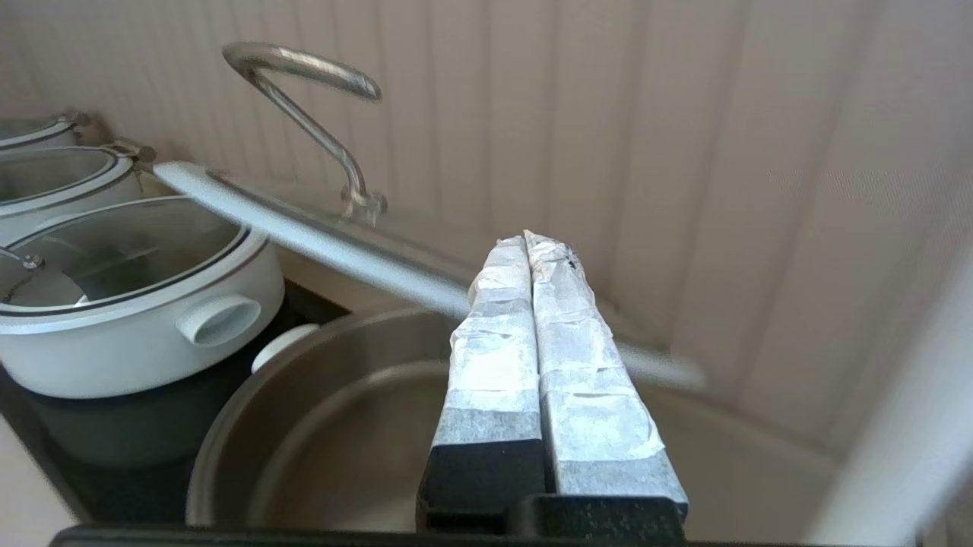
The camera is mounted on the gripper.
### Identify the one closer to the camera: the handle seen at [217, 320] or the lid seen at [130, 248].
The handle.

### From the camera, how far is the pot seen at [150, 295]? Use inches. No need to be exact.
About 20 in.

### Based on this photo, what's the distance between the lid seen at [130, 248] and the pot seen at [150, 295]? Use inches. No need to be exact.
About 9 in.

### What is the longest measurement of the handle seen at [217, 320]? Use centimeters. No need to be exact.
About 8 cm.

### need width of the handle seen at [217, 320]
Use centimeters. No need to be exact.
About 5 cm.

